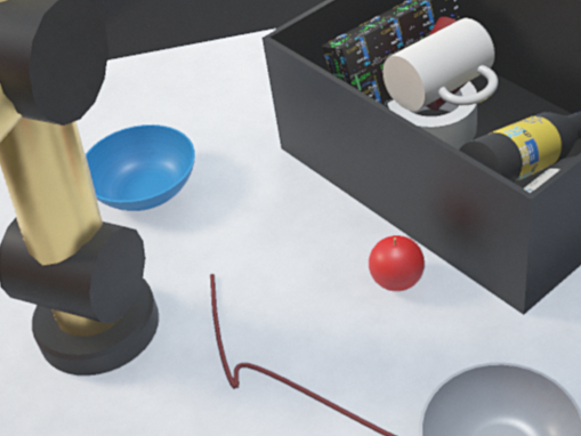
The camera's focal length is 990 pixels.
the bottle at column 532, row 143 to the bowl at column 140, row 166 straight line:
0.495 m
camera distance the bowl at column 140, row 166 minus the bottle at column 532, row 143:
0.206 m
larger camera distance the spot at pixel column 353, row 94 or the spot at pixel column 32, row 54:
The spot at pixel column 353, row 94
depth reading for the spot at pixel column 71, row 340:
1.040 m
